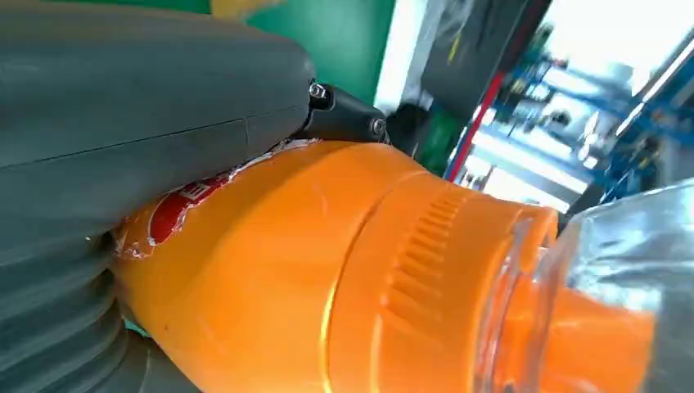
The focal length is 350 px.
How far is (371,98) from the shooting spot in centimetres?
82.0
